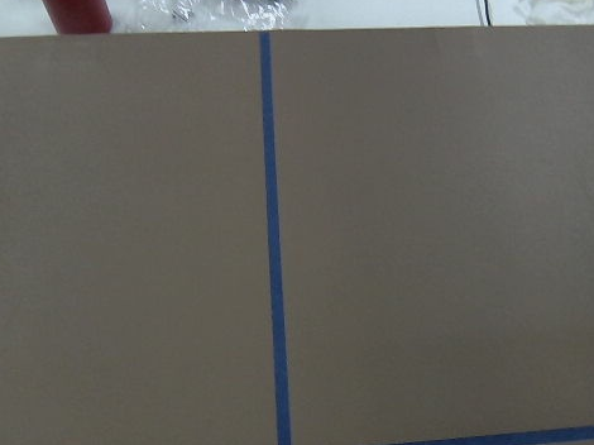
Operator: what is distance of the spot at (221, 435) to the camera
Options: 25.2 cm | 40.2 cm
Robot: 40.2 cm
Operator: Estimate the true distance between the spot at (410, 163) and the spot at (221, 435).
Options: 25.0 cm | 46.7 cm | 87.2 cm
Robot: 25.0 cm
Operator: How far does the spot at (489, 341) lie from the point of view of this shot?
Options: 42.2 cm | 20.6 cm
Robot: 42.2 cm
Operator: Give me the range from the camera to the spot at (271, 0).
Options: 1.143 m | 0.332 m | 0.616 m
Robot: 0.616 m
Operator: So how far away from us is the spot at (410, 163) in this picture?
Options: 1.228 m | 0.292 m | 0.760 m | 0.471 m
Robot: 0.471 m
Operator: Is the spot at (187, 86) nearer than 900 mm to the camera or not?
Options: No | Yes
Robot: Yes
